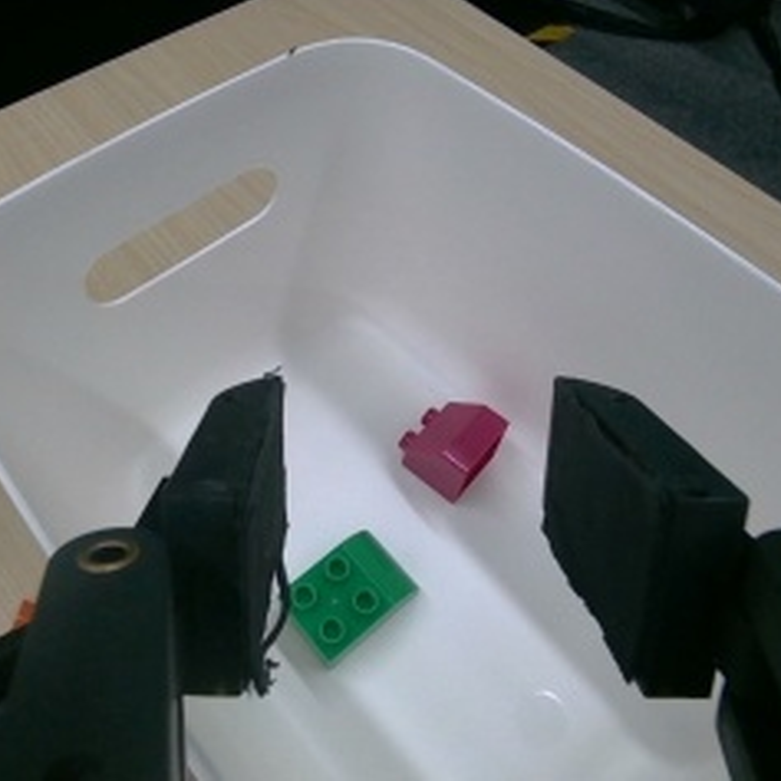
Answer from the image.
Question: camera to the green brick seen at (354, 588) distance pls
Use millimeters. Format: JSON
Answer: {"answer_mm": 274}

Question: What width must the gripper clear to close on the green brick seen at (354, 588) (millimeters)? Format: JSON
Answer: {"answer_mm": 42}

